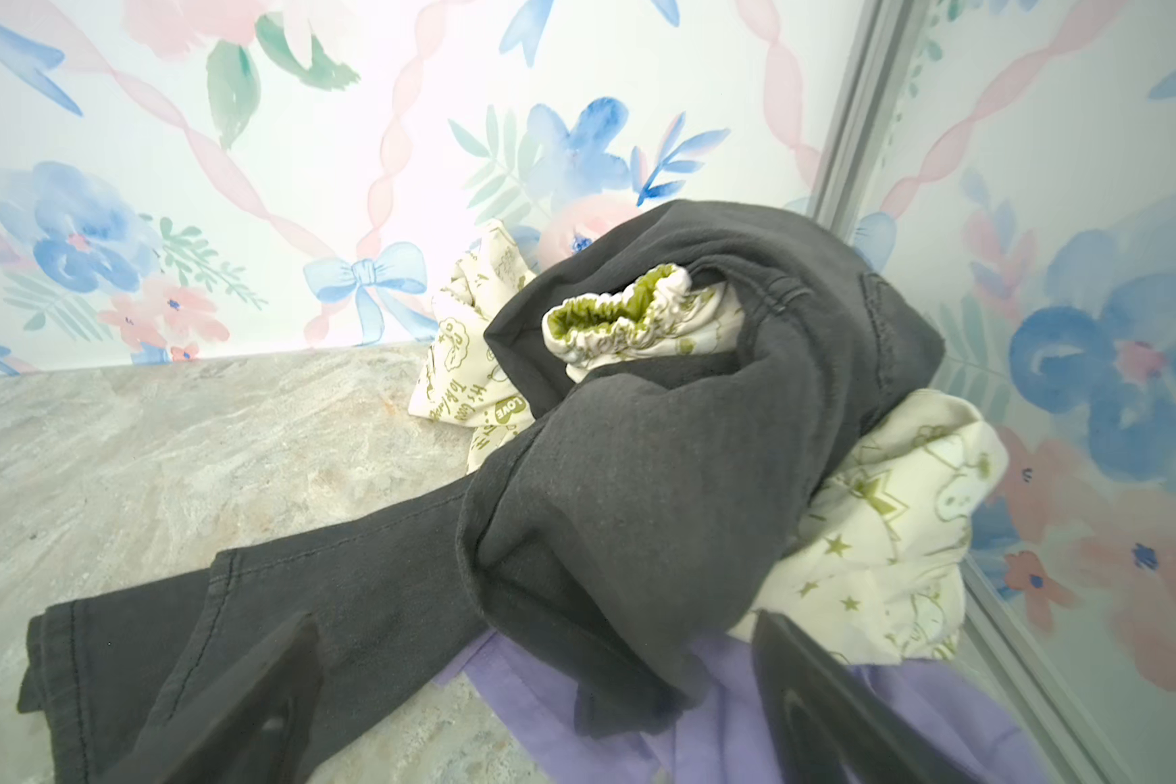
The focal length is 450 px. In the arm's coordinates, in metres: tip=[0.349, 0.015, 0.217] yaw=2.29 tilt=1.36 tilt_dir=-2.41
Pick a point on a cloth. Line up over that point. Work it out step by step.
Cloth: pixel (514, 697)
Spot straight below the gripper: below the image
Error right in the image ≈ -0.028 m
Error up in the image ≈ 0.056 m
Image right, in the arm's axes = (cos(yaw), sin(yaw)) = (cos(2.29), sin(2.29)) = (-0.659, 0.752)
Image up, in the arm's axes = (-sin(yaw), cos(yaw)) = (-0.752, -0.659)
Move = error right * image right + error up * image up = -0.028 * (-0.659, 0.752) + 0.056 * (-0.752, -0.659) = (-0.024, -0.058) m
Goal = tip + move = (0.349, 0.015) + (-0.024, -0.058) = (0.325, -0.043) m
Length of the move = sqrt((-0.024)^2 + (-0.058)^2) = 0.063 m
Lined up before the move (within 0.02 m)? 0.063 >= 0.02, so no
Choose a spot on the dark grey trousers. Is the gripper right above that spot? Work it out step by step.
Dark grey trousers: pixel (625, 499)
Spot straight below the gripper: below the image
Error right in the image ≈ 0.028 m
Error up in the image ≈ 0.051 m
Image right, in the arm's axes = (cos(yaw), sin(yaw)) = (cos(2.29), sin(2.29)) = (-0.659, 0.752)
Image up, in the arm's axes = (-sin(yaw), cos(yaw)) = (-0.752, -0.659)
Move = error right * image right + error up * image up = 0.028 * (-0.659, 0.752) + 0.051 * (-0.752, -0.659) = (-0.057, -0.013) m
Goal = tip + move = (0.349, 0.015) + (-0.057, -0.013) = (0.292, 0.002) m
Length of the move = sqrt((-0.057)^2 + (-0.013)^2) = 0.058 m
Lined up (within 0.02 m)? 0.058 >= 0.02, so no
